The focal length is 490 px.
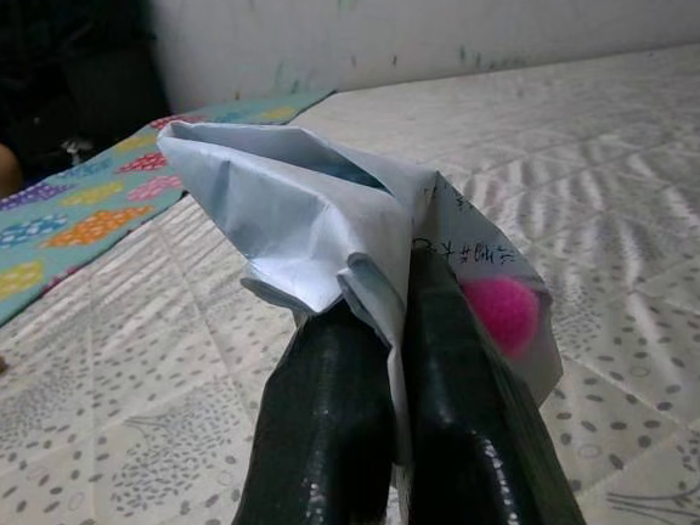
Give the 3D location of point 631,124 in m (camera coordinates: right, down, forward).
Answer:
(0.401, -0.197, 0.709)

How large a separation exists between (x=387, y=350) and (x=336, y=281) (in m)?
0.011

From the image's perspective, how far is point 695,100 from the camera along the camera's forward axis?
2.480 feet

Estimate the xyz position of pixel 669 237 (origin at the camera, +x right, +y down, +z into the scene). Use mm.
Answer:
(273, -21, 429)

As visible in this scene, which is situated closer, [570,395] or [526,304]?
[526,304]

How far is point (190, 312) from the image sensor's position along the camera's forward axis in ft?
1.493

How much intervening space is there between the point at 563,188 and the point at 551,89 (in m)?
0.515

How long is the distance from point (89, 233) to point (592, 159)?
691mm

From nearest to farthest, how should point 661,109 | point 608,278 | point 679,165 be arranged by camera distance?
1. point 608,278
2. point 679,165
3. point 661,109

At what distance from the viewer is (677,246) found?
16.34 inches

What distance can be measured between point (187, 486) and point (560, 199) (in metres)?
0.447

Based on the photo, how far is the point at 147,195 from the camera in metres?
0.832

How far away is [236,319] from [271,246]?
0.366 m

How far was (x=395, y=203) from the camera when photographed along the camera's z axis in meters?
0.086

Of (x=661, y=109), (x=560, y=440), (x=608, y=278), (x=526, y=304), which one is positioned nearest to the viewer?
(x=526, y=304)

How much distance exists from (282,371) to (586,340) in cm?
31.7

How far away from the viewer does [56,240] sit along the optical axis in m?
0.720

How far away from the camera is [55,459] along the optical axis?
32.0 centimetres

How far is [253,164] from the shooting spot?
0.080 m

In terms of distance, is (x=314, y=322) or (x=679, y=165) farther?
(x=679, y=165)

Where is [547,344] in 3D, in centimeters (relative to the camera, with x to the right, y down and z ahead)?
(4.7, 2.0, 12.1)

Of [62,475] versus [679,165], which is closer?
[62,475]

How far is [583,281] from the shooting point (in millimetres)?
392
